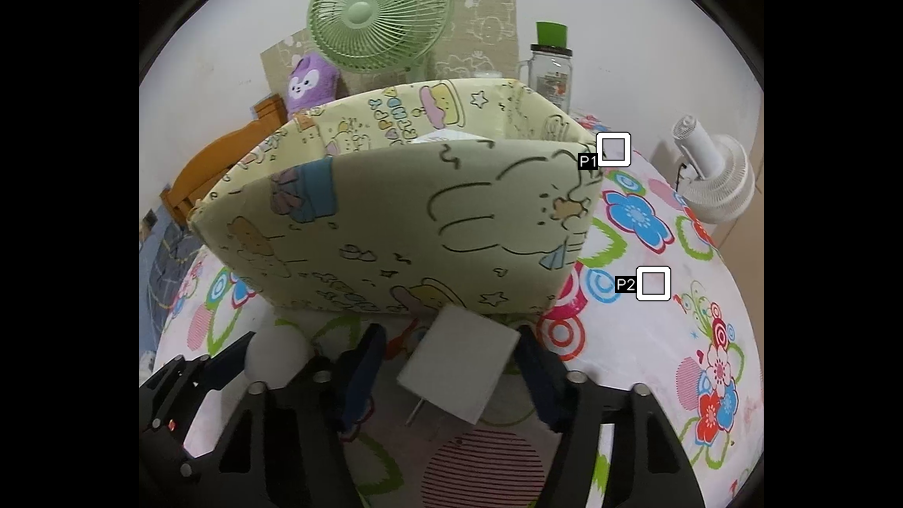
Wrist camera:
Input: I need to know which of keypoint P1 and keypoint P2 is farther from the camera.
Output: keypoint P1
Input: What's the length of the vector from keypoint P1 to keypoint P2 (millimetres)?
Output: 245
